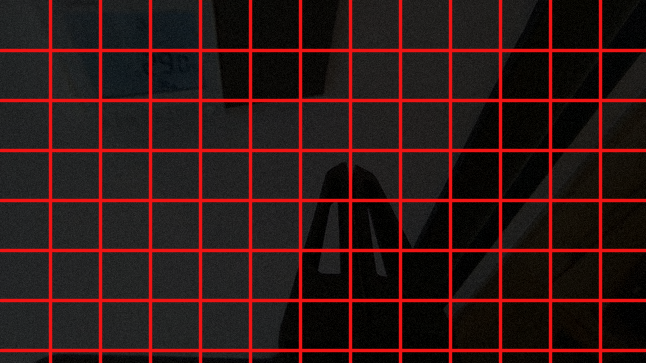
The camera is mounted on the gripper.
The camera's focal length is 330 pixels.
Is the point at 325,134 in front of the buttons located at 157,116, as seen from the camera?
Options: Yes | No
No
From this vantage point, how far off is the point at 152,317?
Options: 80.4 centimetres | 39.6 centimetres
39.6 centimetres
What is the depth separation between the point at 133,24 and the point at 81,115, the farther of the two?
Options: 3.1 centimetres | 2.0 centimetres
3.1 centimetres
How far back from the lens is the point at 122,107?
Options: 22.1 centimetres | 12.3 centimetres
22.1 centimetres
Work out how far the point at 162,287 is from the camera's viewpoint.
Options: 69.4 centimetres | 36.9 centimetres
36.9 centimetres
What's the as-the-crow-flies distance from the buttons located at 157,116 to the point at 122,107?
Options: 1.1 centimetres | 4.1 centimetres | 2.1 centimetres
2.1 centimetres
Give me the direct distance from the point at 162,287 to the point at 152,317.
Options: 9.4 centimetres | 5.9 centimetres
5.9 centimetres
